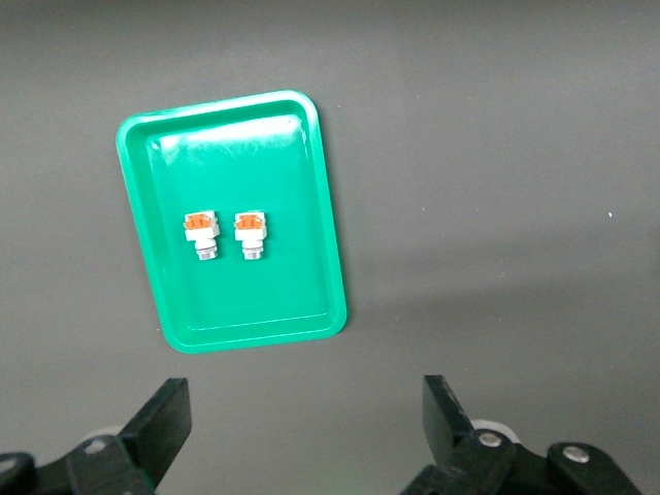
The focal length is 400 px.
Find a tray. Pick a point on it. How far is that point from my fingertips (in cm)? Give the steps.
Where the fingertips would meet: pixel (308, 403), depth ~ 16.4 cm
Tray: pixel (245, 154), depth ~ 53.5 cm
Forward = object depth - fingertip depth = 53.5 - 16.4 = 37.1 cm
Right of the fingertips ~ -10.6 cm
Down from the fingertips ~ -19.3 cm
Distance = sqrt(forward**2 + right**2 + down**2) = sqrt(37.1**2 + (-10.6)**2 + (-19.3)**2) = 43.1 cm
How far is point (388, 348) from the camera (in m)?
0.59
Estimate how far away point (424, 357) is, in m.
0.59
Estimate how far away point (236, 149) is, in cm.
53.4
